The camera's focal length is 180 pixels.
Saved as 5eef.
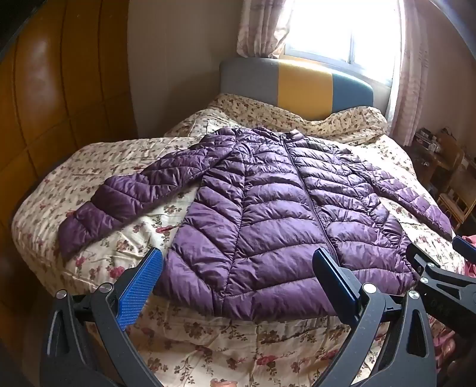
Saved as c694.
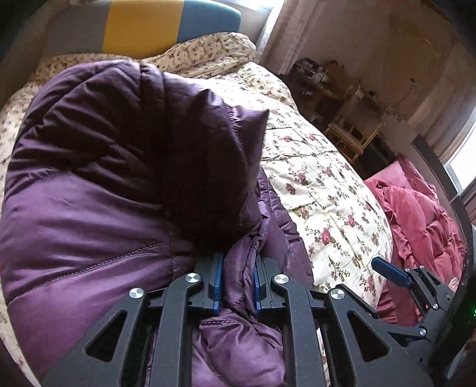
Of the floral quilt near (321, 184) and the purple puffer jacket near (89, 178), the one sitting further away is the floral quilt.
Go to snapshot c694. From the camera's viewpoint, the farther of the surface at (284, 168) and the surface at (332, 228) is the surface at (284, 168).
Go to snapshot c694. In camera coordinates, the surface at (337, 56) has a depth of 53.4 in.
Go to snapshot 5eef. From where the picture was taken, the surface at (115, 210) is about 11.6 in away.
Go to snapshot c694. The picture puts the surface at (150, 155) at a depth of 4.2 in.
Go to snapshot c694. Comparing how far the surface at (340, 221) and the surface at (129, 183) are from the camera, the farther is the surface at (340, 221).
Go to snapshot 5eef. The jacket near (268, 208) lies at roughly 12.0 in from the camera.
